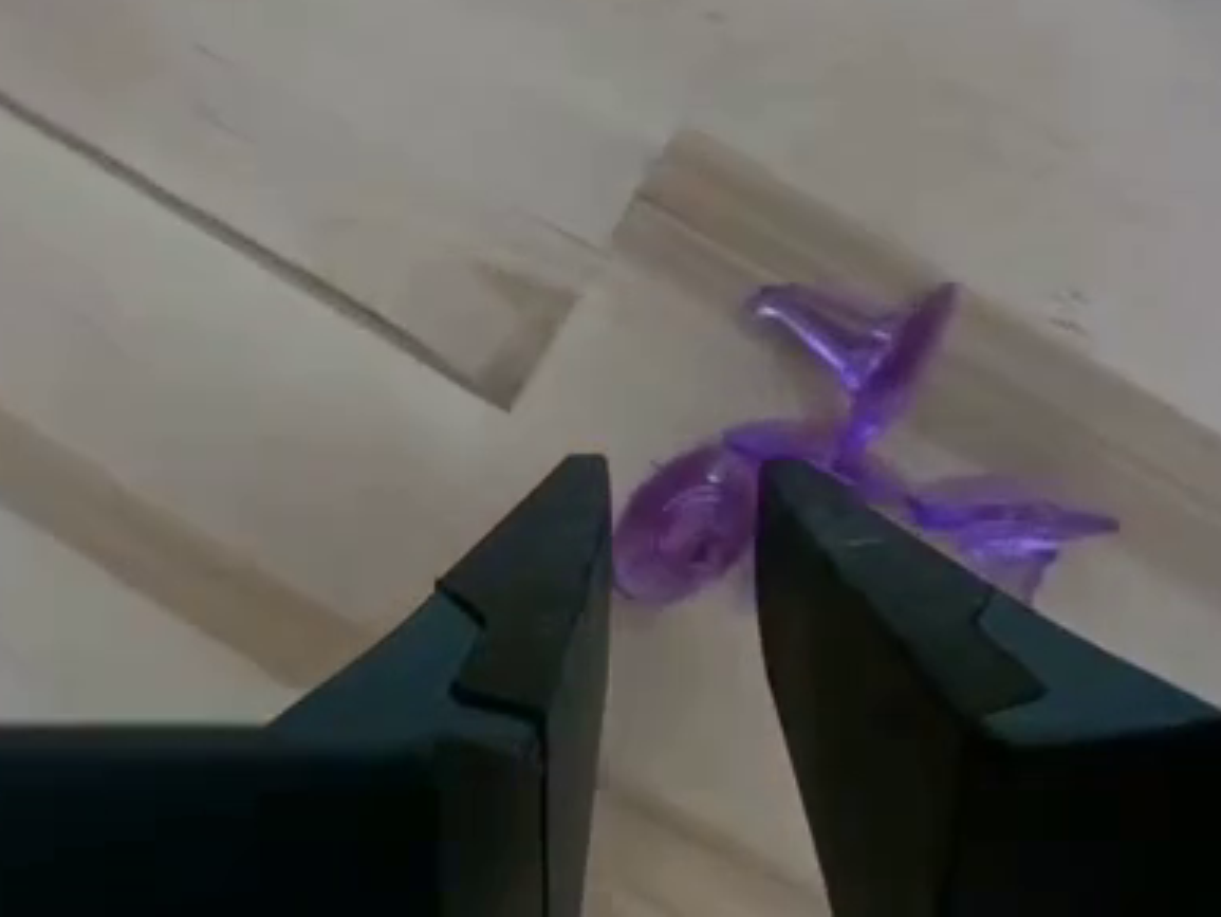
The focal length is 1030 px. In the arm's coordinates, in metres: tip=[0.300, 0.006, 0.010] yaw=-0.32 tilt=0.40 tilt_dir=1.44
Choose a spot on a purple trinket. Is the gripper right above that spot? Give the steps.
Purple trinket: at (692, 525)
Where the gripper would land: (702, 490)
Gap right in the image ≈ -0.001 m
Gap up in the image ≈ -0.004 m
Image right, in the arm's axes = (cos(yaw), sin(yaw)) = (cos(-0.32), sin(-0.32)) = (0.949, -0.315)
Image up, in the arm's axes = (-sin(yaw), cos(yaw)) = (0.315, 0.949)
Move = gap right × image right + gap up × image up = -0.001 × (0.949, -0.315) + (-0.004) × (0.315, 0.949) = (-0.002, -0.003) m
New position = tip + move = (0.300, 0.006) + (-0.002, -0.003) = (0.298, 0.003) m
Distance to move = √((-0.002)² + (-0.003)²) = 0.004 m
Lined up (within 0.02 m)? 0.004 < 0.02, so yes
